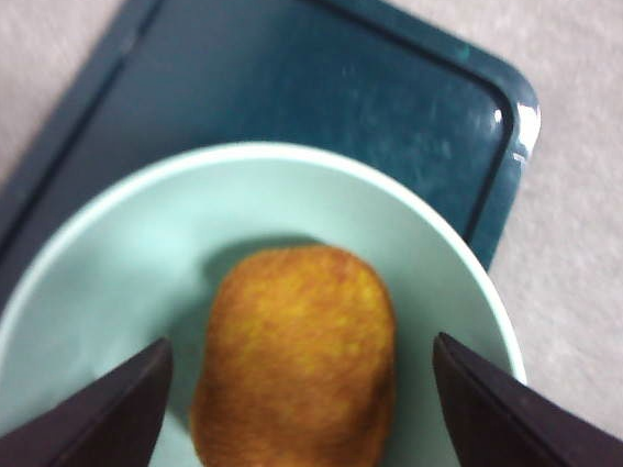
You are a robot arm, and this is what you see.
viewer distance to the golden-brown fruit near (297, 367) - 11 centimetres
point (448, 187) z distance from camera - 19 centimetres
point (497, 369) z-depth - 10 centimetres
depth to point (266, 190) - 14 centimetres
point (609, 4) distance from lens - 22 centimetres
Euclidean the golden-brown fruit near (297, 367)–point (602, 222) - 15 centimetres
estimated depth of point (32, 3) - 19 centimetres
